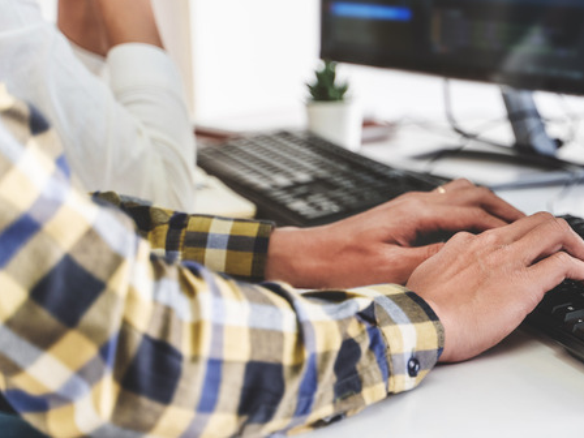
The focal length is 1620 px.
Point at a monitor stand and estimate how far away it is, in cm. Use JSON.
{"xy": [523, 149], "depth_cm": 218.4}
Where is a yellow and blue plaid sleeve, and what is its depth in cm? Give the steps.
Pixel: (200, 237)
Edge pixels: (95, 197), (266, 258)
Size in the image = sqrt((266 - 95)^2 + (258 - 197)^2) = 182 px
Actual size ≈ 17.8 cm
Distance = focal length * actual size / size in the image = 1620 * 17.8 / 182 = 158.4 cm
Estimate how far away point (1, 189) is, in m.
1.19
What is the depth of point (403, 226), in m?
1.62
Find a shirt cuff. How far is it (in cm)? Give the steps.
Pixel: (406, 334)
Edge pixels: (393, 284), (419, 383)
Size in the image = sqrt((419 - 393)^2 + (383 - 284)^2) = 102 px
Actual size ≈ 8.6 cm
Distance = focal length * actual size / size in the image = 1620 * 8.6 / 102 = 136.6 cm
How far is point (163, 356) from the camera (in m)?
1.23
